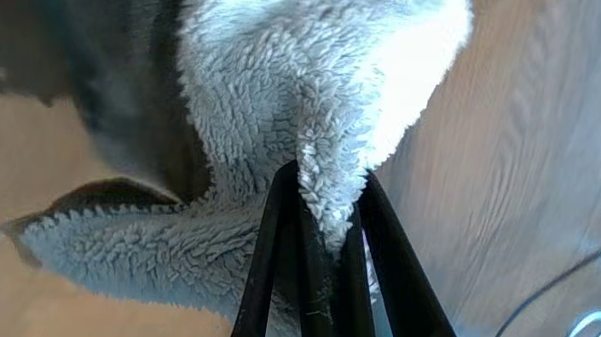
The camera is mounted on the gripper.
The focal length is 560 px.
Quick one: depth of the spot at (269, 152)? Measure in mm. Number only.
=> 143
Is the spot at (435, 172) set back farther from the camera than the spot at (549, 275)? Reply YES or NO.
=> NO
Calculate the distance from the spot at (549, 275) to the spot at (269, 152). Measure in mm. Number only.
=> 740
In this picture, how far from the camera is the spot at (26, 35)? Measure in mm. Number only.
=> 267
